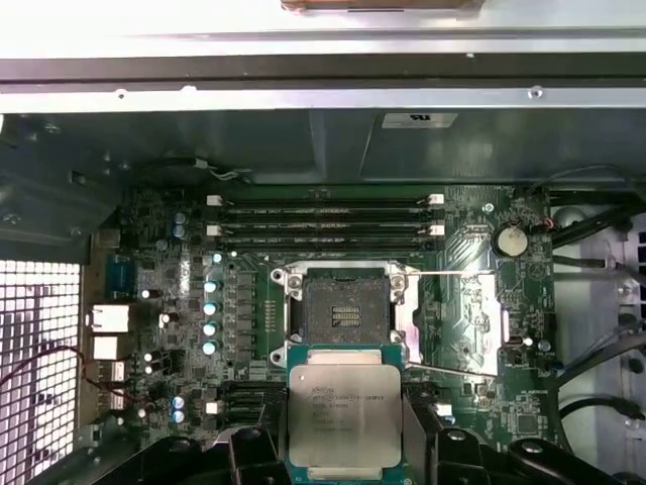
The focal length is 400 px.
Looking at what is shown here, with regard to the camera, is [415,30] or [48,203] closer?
[415,30]

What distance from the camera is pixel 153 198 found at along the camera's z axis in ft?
0.928

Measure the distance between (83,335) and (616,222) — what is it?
365 mm

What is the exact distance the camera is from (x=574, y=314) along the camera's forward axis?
28.5cm

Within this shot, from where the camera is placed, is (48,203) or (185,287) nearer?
(48,203)

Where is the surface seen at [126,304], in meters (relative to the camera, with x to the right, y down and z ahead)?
(-0.123, 0.037, 0.252)

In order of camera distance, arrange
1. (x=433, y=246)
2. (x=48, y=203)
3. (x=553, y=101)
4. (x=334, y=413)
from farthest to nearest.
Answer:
1. (x=433, y=246)
2. (x=48, y=203)
3. (x=334, y=413)
4. (x=553, y=101)

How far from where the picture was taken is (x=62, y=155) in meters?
0.179

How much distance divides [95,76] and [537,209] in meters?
0.270

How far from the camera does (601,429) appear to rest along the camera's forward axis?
10.95 inches

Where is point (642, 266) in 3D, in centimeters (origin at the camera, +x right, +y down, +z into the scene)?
(22.4, 1.4, 27.5)

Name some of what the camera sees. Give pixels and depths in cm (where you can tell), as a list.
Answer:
- board (474, 405): 26.8 cm
- cpu cover (482, 316)

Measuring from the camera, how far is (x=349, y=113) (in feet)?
0.451

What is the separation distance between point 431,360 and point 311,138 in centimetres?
17.0

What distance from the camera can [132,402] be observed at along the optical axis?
10.43 inches

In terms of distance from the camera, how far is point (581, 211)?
0.957 feet

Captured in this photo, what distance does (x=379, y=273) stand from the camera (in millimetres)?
274

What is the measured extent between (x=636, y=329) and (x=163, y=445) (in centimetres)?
31.8
